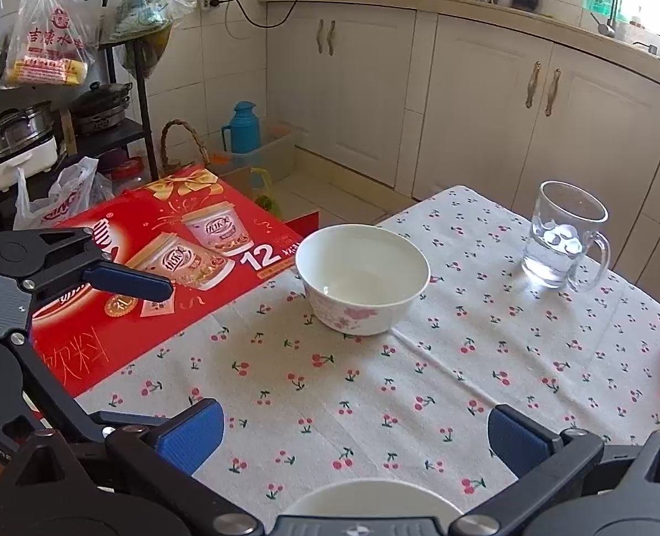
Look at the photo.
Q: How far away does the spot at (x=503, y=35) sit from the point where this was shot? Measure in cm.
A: 95.9 cm
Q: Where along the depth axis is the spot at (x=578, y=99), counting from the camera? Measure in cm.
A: 88.7 cm
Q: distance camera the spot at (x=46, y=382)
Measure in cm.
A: 13.8 cm
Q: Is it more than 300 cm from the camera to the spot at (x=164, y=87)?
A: no
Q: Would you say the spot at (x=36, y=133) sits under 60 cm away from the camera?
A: no
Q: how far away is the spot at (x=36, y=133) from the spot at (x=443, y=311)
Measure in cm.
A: 115.4 cm
